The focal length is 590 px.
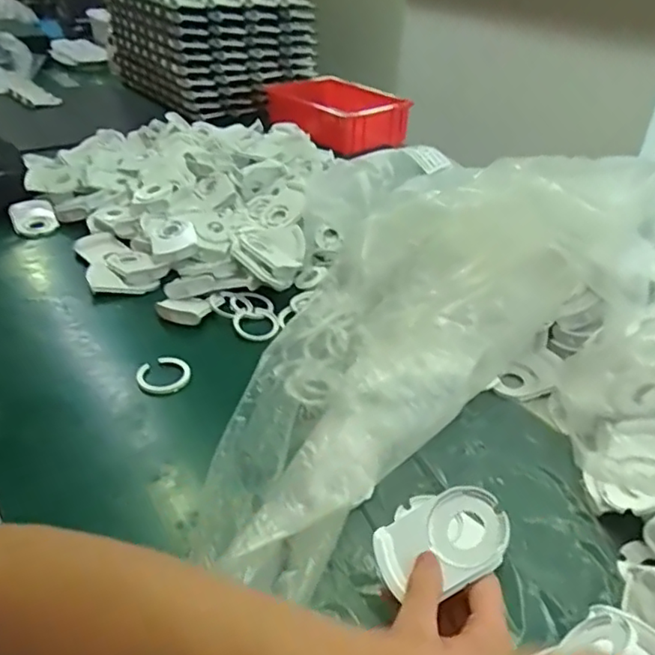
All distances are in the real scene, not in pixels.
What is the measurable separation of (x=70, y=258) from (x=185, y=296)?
0.21m

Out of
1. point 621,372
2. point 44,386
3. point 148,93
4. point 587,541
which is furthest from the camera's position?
point 148,93

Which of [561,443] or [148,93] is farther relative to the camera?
[148,93]

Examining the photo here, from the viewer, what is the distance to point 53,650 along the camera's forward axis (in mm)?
278

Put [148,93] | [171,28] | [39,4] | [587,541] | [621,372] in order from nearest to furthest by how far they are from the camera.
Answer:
[587,541] → [621,372] → [171,28] → [148,93] → [39,4]

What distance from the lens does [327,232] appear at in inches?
32.17

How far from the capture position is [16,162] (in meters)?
0.93

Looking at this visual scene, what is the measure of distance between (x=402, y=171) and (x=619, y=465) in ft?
1.58

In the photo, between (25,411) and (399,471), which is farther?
(25,411)

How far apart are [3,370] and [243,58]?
106.0 centimetres

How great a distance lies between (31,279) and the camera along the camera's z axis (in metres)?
0.78

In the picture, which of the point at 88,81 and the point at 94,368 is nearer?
the point at 94,368

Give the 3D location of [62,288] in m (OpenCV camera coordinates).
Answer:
(-0.337, -0.050, 0.755)

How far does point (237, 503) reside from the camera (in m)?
0.47

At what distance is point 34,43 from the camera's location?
1.70 meters

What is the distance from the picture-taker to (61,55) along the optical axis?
2059 millimetres

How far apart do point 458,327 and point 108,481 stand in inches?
12.79

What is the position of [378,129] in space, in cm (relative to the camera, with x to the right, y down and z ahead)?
(11.5, -44.9, 132.0)

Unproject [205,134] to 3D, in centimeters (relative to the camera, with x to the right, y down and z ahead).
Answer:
(-23.1, -36.7, 111.5)

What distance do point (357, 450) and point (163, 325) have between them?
30.1 cm

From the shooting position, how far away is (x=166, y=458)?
0.51m

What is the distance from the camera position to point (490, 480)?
50.7 centimetres

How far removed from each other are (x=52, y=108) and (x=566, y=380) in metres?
1.37
